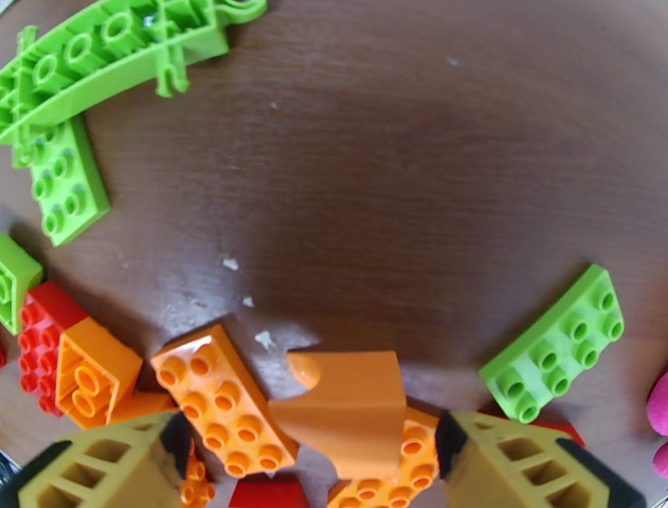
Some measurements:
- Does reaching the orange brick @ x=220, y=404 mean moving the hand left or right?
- left
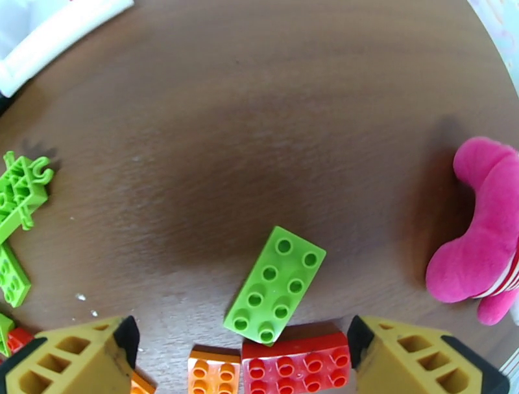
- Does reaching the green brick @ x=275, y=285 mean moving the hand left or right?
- right
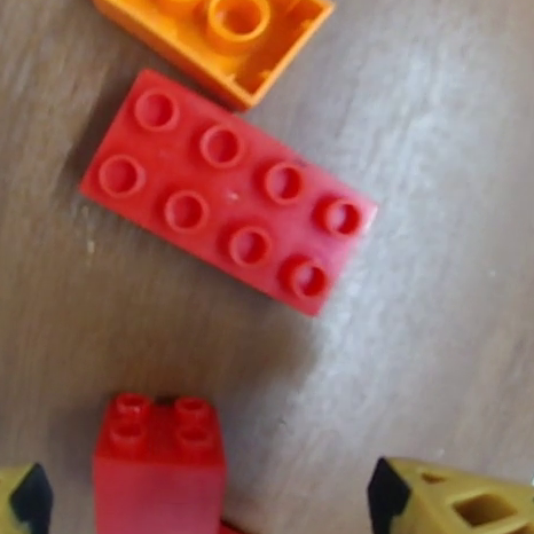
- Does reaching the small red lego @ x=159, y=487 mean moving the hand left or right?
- left
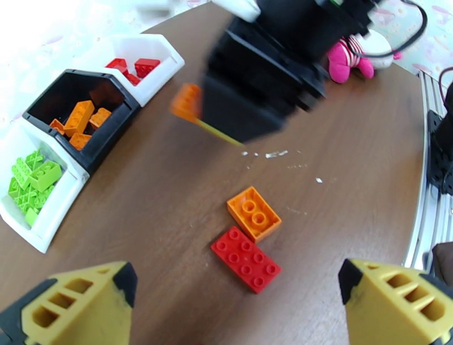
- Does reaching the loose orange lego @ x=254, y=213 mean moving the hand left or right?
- right
